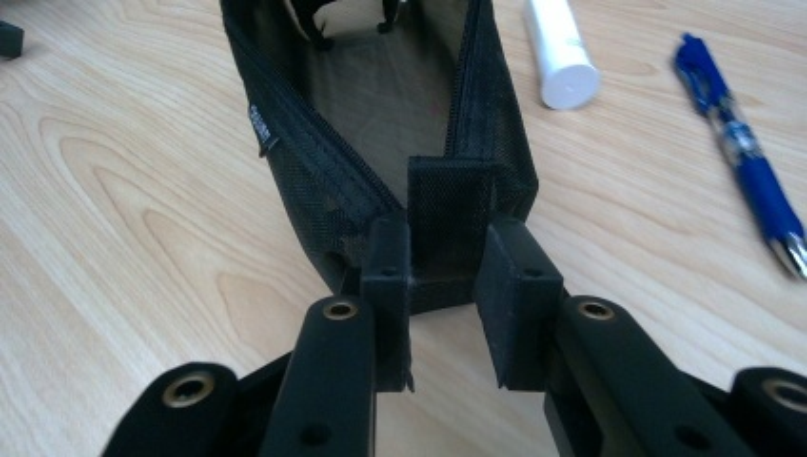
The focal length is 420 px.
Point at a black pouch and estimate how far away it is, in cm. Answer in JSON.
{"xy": [385, 115], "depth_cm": 21.6}
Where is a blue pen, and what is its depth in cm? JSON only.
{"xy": [783, 231], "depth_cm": 15.5}
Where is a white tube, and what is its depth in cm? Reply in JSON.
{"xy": [570, 75], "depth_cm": 19.6}
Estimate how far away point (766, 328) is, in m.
0.144
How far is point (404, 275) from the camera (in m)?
0.074
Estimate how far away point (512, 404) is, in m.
0.136
